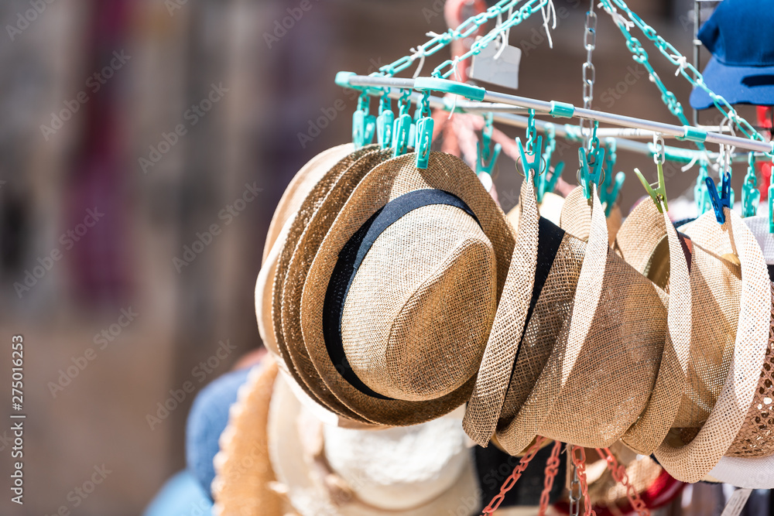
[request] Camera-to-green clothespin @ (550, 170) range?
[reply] 49.9 inches.
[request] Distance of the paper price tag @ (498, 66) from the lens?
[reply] 42.5 inches.
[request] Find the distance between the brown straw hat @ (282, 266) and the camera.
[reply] 40.5 inches.
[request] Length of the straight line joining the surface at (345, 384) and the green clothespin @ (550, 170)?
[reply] 16.2 inches.
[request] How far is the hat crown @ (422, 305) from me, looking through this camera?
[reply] 36.7 inches.
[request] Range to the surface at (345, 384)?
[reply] 39.7 inches.
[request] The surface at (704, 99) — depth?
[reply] 46.6 inches.
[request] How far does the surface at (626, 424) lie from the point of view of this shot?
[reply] 37.1 inches.
